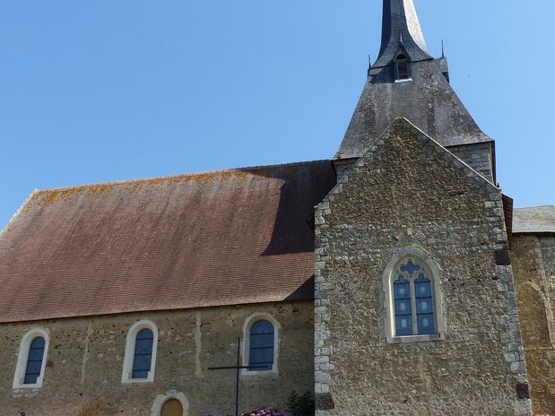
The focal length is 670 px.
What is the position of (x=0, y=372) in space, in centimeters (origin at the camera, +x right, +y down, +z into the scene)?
(-728, 432, 1807)

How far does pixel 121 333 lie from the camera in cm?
1757

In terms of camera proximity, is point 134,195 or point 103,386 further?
point 134,195

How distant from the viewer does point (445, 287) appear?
13.5 meters

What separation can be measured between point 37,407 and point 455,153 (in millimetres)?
12969

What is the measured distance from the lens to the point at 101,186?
23575 mm

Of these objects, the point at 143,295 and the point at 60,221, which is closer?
the point at 143,295

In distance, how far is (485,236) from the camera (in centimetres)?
1374

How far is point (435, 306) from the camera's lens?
13536 millimetres

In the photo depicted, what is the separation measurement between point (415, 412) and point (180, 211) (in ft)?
35.9

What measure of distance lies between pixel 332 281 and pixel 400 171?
114 inches

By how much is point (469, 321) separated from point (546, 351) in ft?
14.2

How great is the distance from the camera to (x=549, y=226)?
17913 millimetres

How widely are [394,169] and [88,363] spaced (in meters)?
9.30

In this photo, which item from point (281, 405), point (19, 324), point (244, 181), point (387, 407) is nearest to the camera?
point (387, 407)

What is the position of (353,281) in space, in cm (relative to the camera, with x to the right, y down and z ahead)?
(161, 155, 1405)

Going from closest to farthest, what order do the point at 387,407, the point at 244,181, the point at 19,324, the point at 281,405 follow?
the point at 387,407, the point at 281,405, the point at 19,324, the point at 244,181

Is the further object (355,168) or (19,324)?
(19,324)

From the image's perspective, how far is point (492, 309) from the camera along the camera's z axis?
13.1 metres

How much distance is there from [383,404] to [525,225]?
785 centimetres

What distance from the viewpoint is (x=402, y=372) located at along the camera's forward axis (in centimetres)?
1308

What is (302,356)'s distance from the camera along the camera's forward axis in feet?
52.5

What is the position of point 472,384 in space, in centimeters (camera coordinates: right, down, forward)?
(370, 334, 1271)
